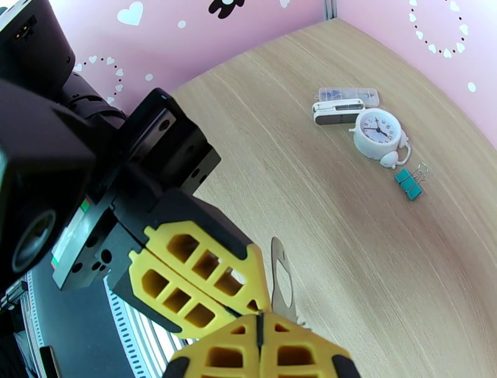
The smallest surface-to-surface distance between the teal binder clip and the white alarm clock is 1.5 centimetres.
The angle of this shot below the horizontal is 60 degrees.
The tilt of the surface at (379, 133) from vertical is 86 degrees.
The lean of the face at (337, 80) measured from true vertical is 90 degrees.
